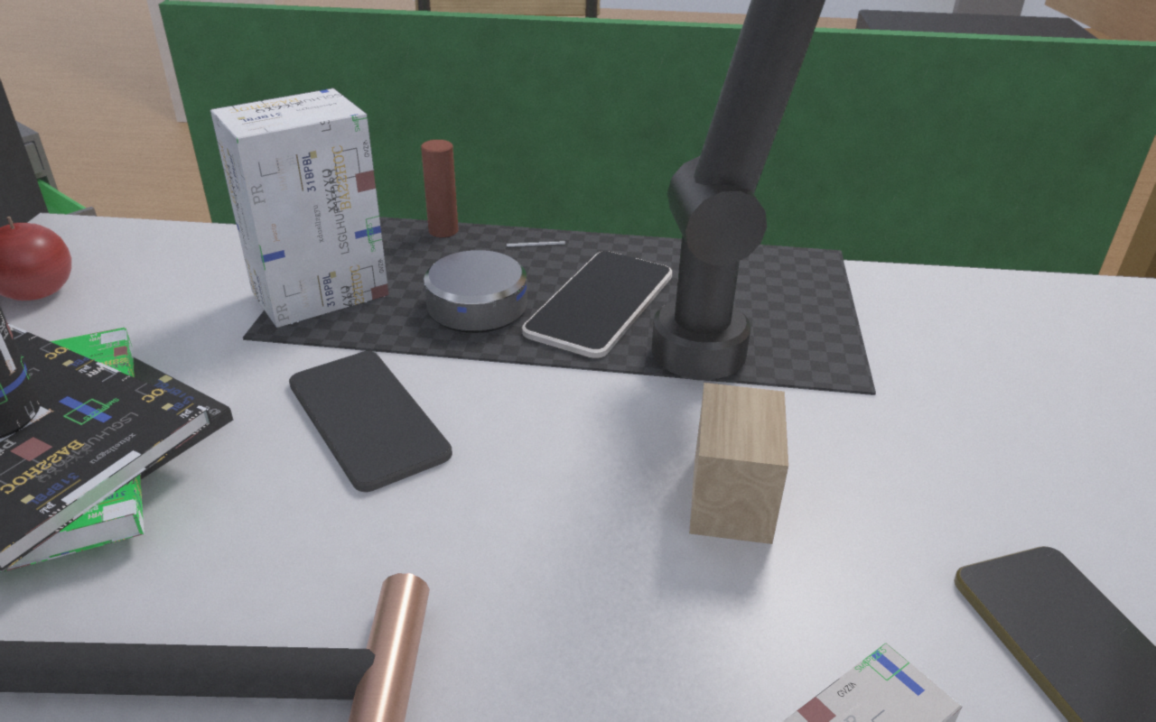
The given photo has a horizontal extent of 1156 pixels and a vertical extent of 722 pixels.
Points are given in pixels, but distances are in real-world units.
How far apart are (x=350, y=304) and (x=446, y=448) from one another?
21.6 centimetres

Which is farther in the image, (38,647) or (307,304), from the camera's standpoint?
(307,304)

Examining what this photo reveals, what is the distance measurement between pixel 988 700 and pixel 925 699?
6.7 cm

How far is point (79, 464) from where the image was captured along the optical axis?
0.53 metres

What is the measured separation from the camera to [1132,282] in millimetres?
818

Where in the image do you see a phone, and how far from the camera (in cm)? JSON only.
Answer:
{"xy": [598, 304], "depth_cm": 75.0}

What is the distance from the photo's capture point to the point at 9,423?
1.786 ft

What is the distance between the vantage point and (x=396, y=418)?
2.054ft

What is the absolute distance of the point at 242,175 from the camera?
65.5 cm

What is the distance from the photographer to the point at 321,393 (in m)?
0.65

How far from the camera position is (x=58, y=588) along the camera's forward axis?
508 mm

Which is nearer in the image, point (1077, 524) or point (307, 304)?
point (1077, 524)

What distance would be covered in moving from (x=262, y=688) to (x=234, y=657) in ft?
0.07

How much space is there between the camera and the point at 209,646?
450 millimetres

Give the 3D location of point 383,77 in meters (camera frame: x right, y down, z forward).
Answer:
(-0.251, -0.366, 1.145)

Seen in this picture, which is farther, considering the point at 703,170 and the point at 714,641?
the point at 703,170

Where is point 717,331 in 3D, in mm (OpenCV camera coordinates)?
(105, -22, 668)

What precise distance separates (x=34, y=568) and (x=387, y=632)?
0.23m

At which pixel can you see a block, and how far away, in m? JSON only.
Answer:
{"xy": [740, 463], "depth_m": 0.513}
